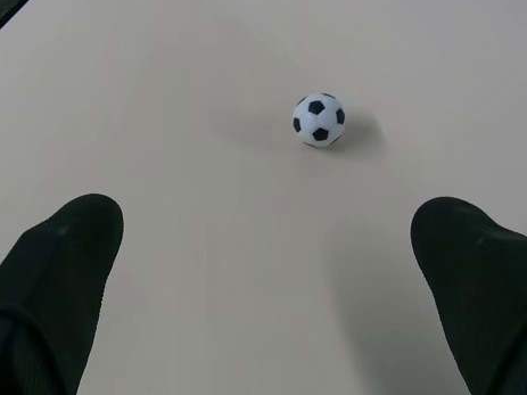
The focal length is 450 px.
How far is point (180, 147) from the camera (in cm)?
21.3
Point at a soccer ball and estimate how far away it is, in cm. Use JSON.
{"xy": [318, 113], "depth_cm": 19.3}
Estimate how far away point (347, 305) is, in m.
0.152
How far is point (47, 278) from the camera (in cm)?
6.8
